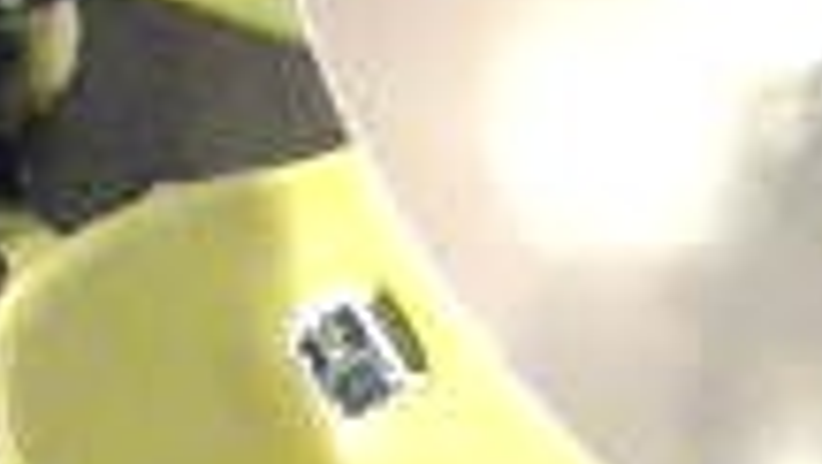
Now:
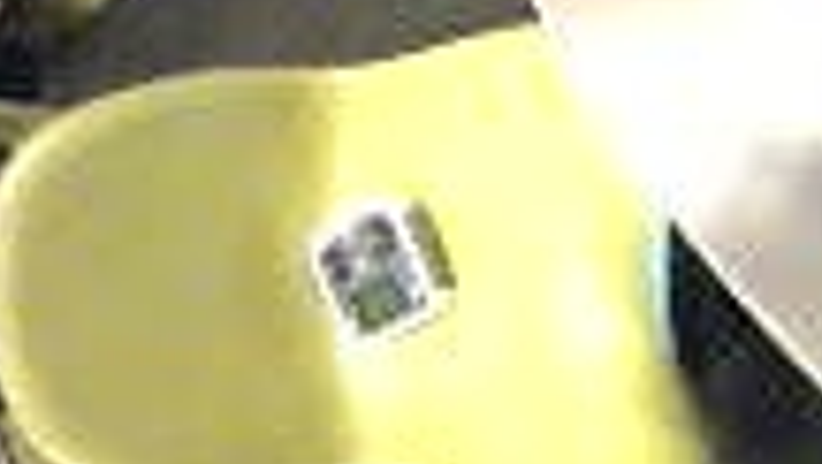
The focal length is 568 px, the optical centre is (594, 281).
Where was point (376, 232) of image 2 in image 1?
[344, 323]
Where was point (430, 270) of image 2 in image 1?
[401, 353]
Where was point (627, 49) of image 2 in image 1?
[486, 254]
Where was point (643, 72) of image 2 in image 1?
[503, 277]
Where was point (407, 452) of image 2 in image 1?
out of view
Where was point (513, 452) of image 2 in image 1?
out of view
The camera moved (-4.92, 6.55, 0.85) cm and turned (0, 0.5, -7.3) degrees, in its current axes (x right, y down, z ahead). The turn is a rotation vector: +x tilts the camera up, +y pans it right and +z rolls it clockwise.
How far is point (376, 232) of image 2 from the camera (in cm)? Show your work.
Same point in image 1: (344, 323)
Lens distortion: too large to triangulate
Depth ≈ 60.8 cm
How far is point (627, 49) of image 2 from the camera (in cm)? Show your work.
Same point in image 1: (486, 254)
Lens distortion: too large to triangulate
Depth ≈ 18.6 cm
